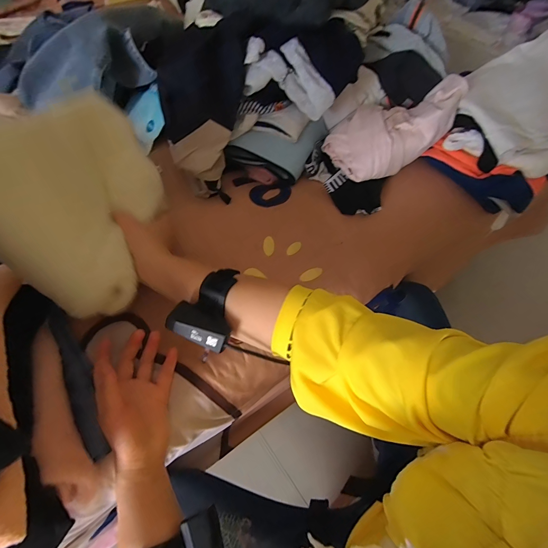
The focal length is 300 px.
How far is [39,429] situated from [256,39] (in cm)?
62.2

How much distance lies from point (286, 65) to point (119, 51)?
1.154 ft

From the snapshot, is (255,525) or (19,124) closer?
(19,124)

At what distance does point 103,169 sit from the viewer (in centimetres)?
42.6

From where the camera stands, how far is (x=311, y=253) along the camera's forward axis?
0.514 meters

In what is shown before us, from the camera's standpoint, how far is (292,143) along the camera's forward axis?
569 millimetres

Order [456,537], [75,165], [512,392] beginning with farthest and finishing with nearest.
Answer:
[75,165]
[512,392]
[456,537]

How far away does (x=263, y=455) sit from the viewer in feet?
2.511

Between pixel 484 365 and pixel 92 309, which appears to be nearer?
pixel 484 365

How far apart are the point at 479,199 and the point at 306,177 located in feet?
1.132

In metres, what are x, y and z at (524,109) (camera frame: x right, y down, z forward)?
(0.440, -0.289, 0.528)

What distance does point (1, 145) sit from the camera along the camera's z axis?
350 mm

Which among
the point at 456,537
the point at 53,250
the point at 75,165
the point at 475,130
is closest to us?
the point at 456,537

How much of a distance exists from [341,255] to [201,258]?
231mm

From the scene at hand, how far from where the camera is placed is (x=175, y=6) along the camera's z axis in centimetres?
106.2

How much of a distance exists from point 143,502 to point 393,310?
1.498 ft

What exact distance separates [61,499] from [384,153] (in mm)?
625

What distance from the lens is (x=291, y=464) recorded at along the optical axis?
2.479 feet

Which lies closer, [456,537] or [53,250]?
[456,537]

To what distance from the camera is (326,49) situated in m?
0.516

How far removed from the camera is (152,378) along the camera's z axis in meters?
0.397

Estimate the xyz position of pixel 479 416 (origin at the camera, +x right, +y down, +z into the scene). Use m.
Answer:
(0.144, 0.100, 0.210)

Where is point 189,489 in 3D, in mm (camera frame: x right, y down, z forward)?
(-136, 346, 484)
